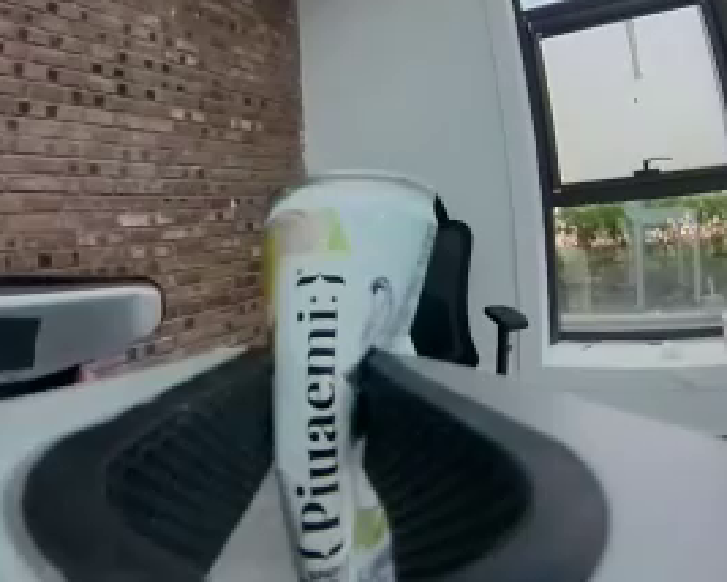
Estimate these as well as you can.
### Depth to the spot at 99,96, please. Use a full sentence.
The spot at 99,96 sits 1.07 m from the camera.

### How far into the scene is the spot at 559,1, counting from the camera? Use a full sentence.
The spot at 559,1 appears at a camera distance of 1.47 m.

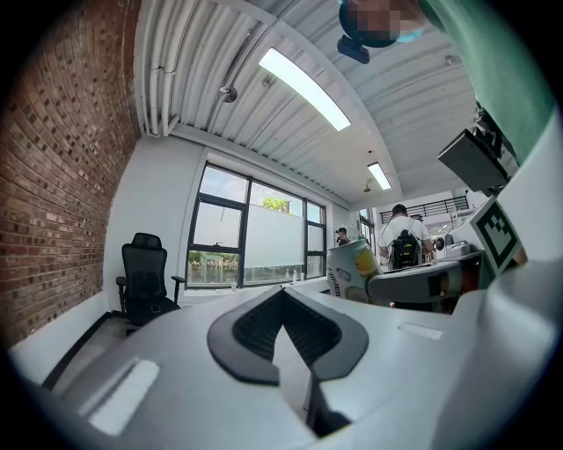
### Depth to the can near 354,272, please. Use a full sentence.
The can near 354,272 sits 0.14 m from the camera.

### How far into the scene is the spot at 208,113, counting from the camera? Use a full sentence.
The spot at 208,113 appears at a camera distance of 1.47 m.

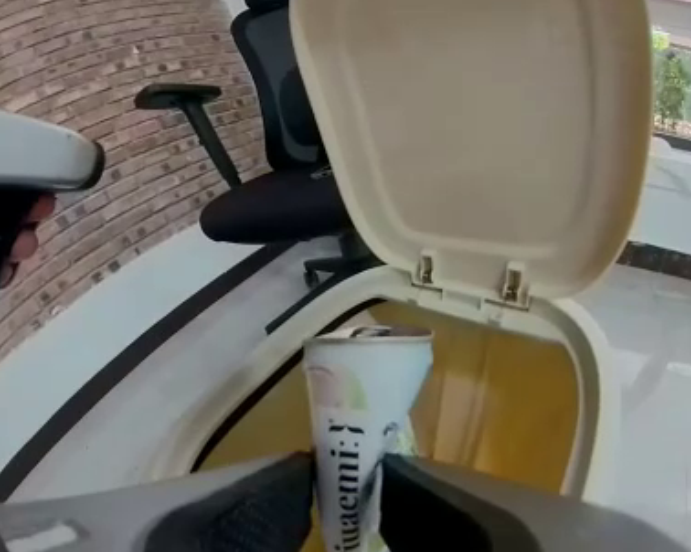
### Depth to the spot at 125,421, please. Use a full sentence.
The spot at 125,421 sits 0.70 m from the camera.

### How far into the scene is the spot at 114,401, counting from the camera? Use a full sentence.
The spot at 114,401 appears at a camera distance of 0.76 m.

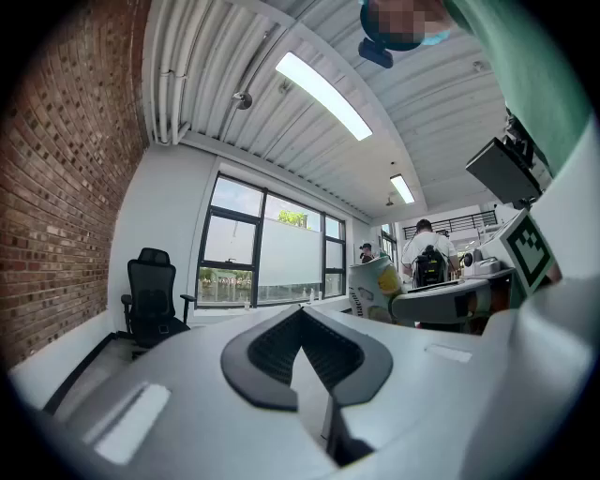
### Depth to the can near 375,289, please. Use a full sentence.
The can near 375,289 sits 0.14 m from the camera.

### How far into the scene is the spot at 302,205, counting from the camera? Use a full sentence.
The spot at 302,205 appears at a camera distance of 3.14 m.

